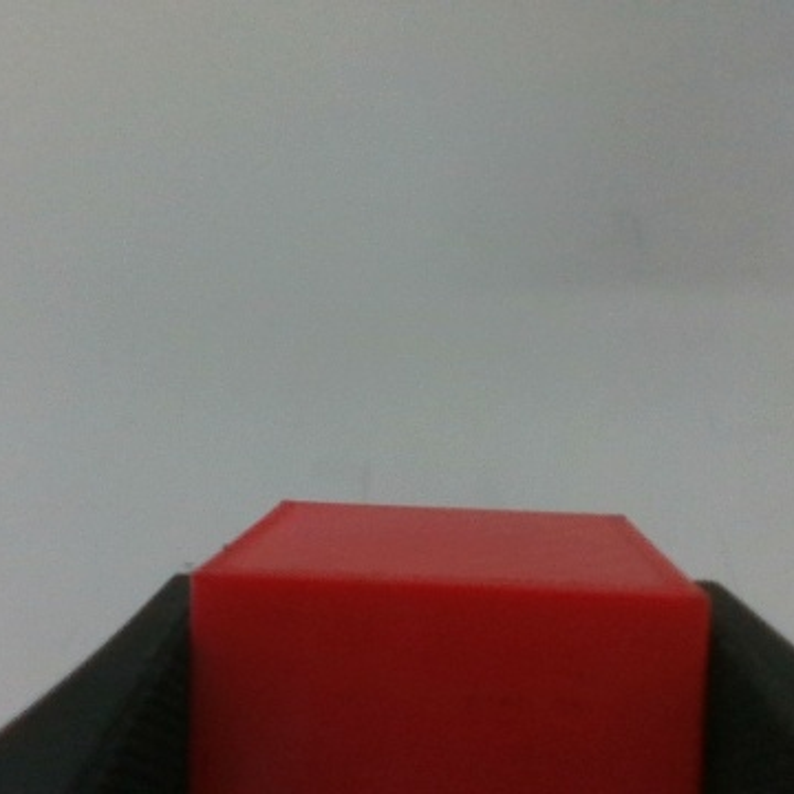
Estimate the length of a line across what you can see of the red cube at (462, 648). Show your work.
Real size ≈ 5.2 cm
Edges: (192, 648), (706, 648)
Size in pixels = 706 - 192 = 514 px
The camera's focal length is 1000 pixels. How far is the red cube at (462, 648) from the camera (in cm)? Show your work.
Distance = focal length × real size / size in pixels = 1000 × 5.2 / 514 = 10.1 cm
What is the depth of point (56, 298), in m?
0.265
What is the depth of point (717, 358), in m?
0.281
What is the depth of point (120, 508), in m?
0.261
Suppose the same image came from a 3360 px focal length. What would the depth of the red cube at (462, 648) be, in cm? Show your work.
Distance = focal length × real size / size in pixels = 3360 × 5.2 / 514 = 34.0 cm
